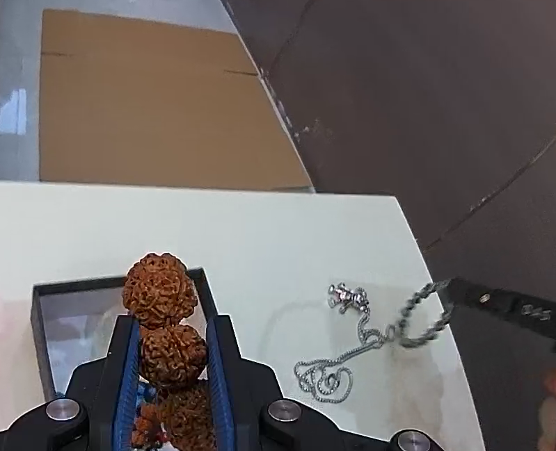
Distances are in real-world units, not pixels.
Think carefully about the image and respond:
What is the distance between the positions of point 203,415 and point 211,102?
1.103 meters

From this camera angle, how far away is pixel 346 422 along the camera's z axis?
318 mm

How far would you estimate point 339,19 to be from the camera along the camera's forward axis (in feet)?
3.362

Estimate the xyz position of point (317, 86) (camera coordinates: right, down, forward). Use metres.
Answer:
(0.118, -0.369, 1.114)

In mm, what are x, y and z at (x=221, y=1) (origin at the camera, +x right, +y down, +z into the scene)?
(-180, -873, 1507)

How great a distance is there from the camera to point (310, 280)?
376 millimetres

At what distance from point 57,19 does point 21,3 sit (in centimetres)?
14.2

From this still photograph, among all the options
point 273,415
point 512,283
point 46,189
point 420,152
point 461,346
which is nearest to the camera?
point 273,415

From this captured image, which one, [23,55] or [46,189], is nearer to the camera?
[46,189]

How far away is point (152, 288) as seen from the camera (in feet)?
0.400

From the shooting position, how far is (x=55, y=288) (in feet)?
0.680

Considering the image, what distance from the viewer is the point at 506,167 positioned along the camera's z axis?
70.1cm

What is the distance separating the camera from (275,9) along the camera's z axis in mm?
1240

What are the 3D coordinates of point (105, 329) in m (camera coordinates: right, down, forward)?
(-0.109, 0.068, 0.254)

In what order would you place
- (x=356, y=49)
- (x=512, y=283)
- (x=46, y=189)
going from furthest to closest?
(x=356, y=49) > (x=512, y=283) > (x=46, y=189)

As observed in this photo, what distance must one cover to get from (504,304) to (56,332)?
0.954 ft

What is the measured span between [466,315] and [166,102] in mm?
866

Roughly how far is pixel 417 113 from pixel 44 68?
2.946 feet

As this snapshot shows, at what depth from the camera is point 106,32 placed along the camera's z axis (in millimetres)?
1100

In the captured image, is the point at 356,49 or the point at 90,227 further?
the point at 356,49

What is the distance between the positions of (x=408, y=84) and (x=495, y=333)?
53.3 cm

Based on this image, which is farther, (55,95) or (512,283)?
(55,95)

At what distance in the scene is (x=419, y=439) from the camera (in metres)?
0.074
